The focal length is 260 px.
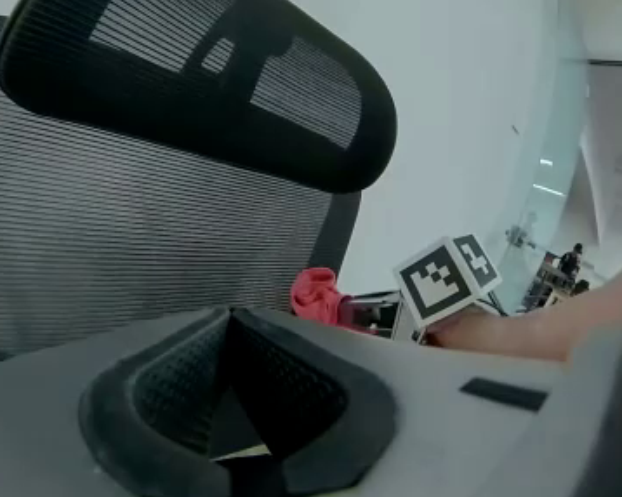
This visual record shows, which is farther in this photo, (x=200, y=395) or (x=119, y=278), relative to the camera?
(x=119, y=278)

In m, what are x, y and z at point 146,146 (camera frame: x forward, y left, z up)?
(0.171, 0.130, 0.079)

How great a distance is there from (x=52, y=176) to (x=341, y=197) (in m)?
0.347

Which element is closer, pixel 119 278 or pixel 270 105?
pixel 119 278

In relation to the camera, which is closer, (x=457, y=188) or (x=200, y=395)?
(x=200, y=395)

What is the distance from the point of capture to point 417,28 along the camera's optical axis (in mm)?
561

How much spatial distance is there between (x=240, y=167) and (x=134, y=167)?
0.104m

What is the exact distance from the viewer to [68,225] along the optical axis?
0.144 metres

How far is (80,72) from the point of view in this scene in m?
0.086

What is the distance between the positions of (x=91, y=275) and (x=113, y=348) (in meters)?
0.153

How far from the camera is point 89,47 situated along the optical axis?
8.0cm

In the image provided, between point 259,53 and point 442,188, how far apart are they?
0.830 metres

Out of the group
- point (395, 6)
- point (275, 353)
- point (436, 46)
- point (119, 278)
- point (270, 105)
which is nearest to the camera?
point (275, 353)

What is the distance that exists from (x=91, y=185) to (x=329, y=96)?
9.47 inches

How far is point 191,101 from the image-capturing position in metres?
0.163

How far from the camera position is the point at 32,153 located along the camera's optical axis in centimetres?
11.0

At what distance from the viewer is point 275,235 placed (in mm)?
305

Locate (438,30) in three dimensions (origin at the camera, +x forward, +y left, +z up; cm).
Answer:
(59.7, -41.7, 58.1)

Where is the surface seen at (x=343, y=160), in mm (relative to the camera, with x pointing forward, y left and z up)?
(286, -38, 95)

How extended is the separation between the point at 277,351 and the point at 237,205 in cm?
19.3

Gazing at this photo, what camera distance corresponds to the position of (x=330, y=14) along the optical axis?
1.419 ft

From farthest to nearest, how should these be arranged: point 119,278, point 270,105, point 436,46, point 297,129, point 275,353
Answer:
1. point 436,46
2. point 297,129
3. point 270,105
4. point 119,278
5. point 275,353

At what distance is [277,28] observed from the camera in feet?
0.602
